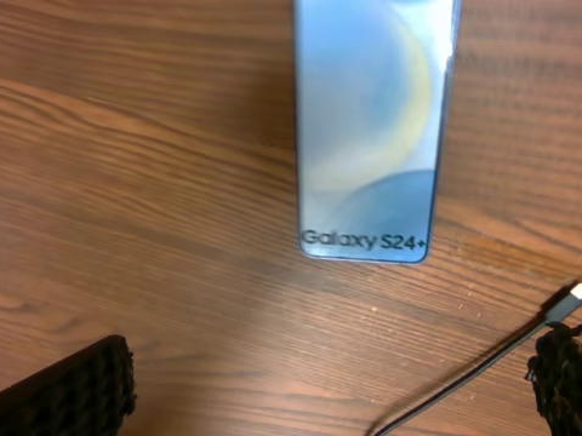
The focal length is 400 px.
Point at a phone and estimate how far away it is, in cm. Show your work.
Pixel: (376, 121)
Opposite edges: (296, 132), (444, 132)
Span in pixels = 444 − 296 = 148 px
Physical span ≈ 7.6 cm
Depth = focal length × physical span ÷ span in pixels = 400 × 7.6 ÷ 148 = 20.5 cm
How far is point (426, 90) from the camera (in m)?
0.191
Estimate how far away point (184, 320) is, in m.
0.279
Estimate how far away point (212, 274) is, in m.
0.261
